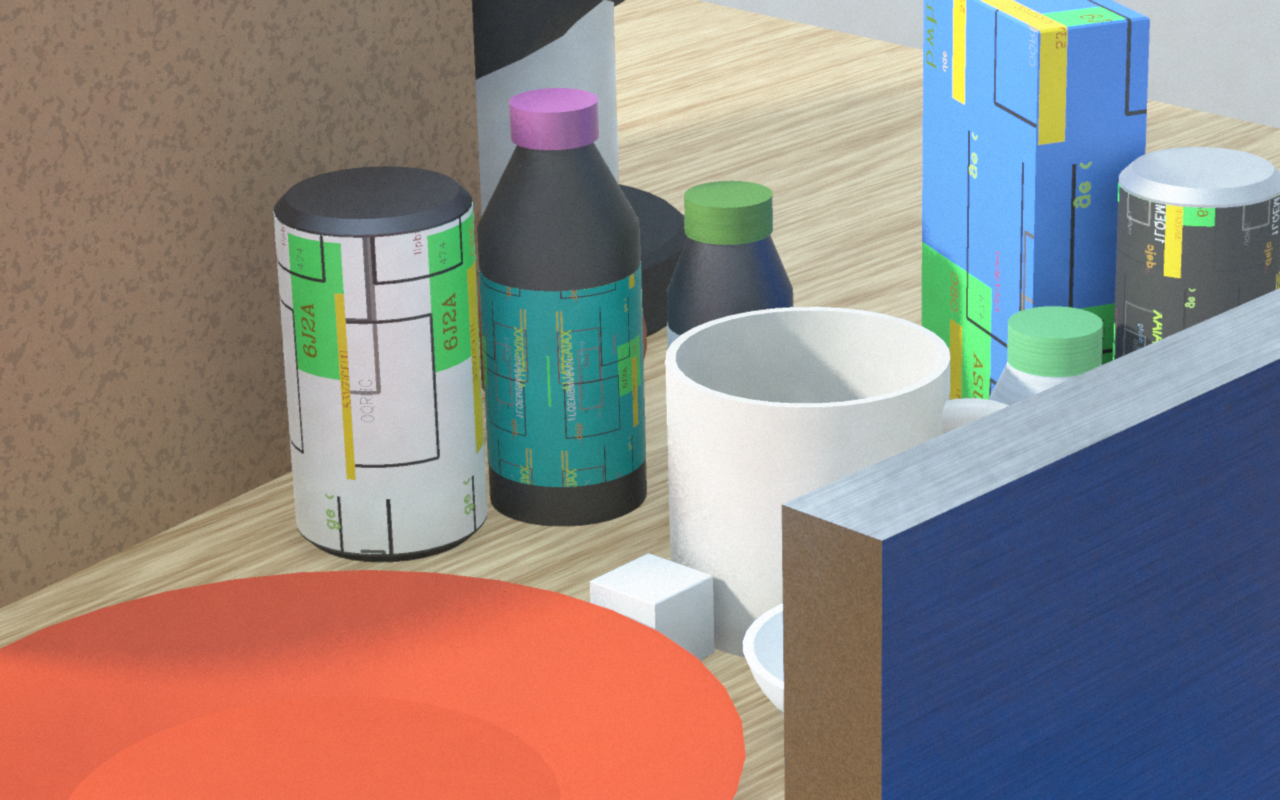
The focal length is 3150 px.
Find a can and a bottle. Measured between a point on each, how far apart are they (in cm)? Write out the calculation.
Can: pixel (382, 362), depth ~ 103.3 cm
Bottle: pixel (562, 323), depth ~ 106.0 cm
Difference across the image ~ 6.0 cm
Depth difference = 106.0 - 103.3 = 2.7 cm
Straight-line distance = sqrt(difference across the image**2 + depth difference**2) = sqrt(6.0**2 + 2.7**2) = 6.6 cm
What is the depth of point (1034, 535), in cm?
48.6
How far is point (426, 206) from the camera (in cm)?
103.0
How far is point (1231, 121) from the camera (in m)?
1.521
